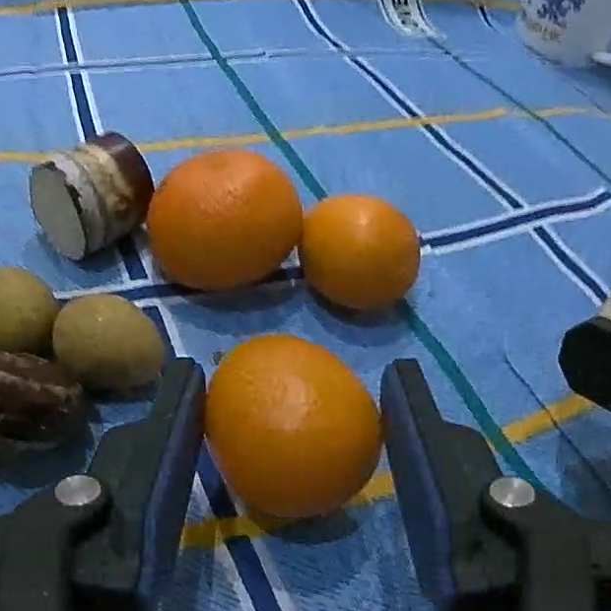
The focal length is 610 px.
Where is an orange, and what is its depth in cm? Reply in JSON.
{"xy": [290, 419], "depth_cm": 10.9}
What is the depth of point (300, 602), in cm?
11.4
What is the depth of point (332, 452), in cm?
10.9
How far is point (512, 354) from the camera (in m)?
0.180
